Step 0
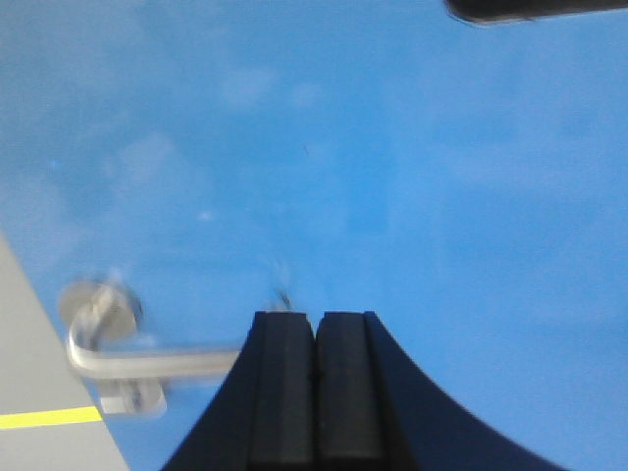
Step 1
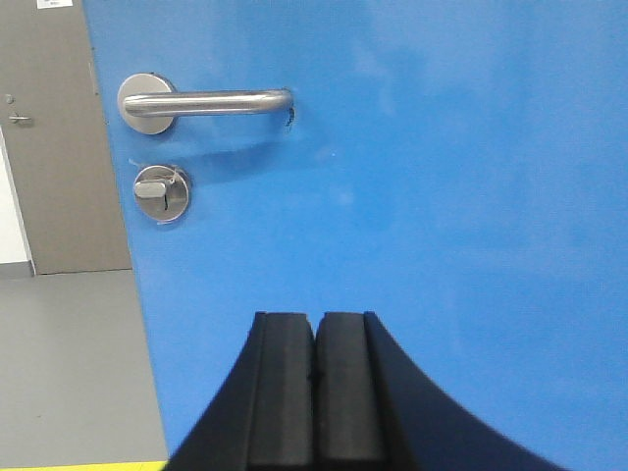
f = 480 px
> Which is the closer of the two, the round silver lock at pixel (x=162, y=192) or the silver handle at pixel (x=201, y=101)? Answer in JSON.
{"value": "silver handle"}
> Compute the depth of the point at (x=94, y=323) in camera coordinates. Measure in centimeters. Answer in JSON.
{"value_cm": 245.7}
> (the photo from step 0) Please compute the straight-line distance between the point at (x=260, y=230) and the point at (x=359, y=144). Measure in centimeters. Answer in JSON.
{"value_cm": 8.6}
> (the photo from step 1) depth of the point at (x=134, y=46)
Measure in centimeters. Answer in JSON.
{"value_cm": 41.4}
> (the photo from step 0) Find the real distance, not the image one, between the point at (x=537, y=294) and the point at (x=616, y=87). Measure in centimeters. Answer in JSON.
{"value_cm": 14.5}
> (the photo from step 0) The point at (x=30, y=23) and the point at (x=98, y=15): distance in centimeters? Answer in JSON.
{"value_cm": 3.7}
